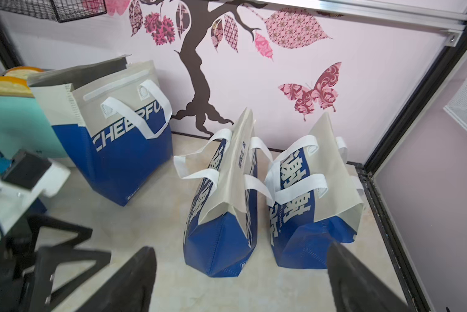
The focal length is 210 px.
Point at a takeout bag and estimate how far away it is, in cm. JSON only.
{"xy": [220, 233], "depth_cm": 34.2}
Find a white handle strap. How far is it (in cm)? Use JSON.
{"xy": [224, 133], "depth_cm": 38.2}
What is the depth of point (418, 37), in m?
0.507
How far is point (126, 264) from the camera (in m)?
0.081
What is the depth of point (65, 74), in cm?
38.6
